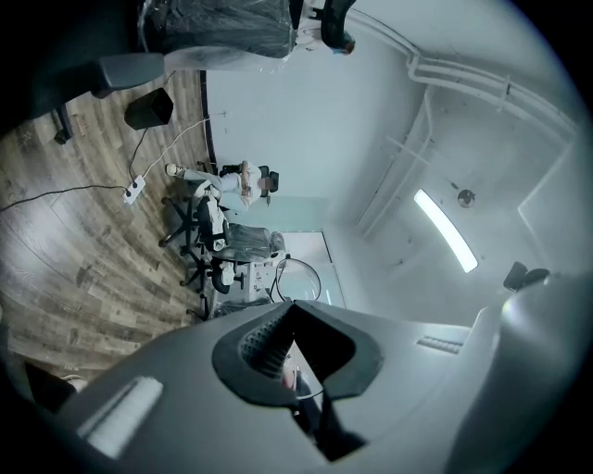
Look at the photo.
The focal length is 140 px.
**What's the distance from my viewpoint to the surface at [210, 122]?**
Looks like 155.8 cm.

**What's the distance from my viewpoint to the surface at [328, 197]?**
Looks like 293.7 cm.

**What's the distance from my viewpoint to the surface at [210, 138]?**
Looks like 172.9 cm.

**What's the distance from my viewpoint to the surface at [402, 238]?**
Looks like 236.3 cm.

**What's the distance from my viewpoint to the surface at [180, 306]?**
Looks like 122.0 cm.

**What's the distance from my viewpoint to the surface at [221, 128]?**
Looks like 166.5 cm.

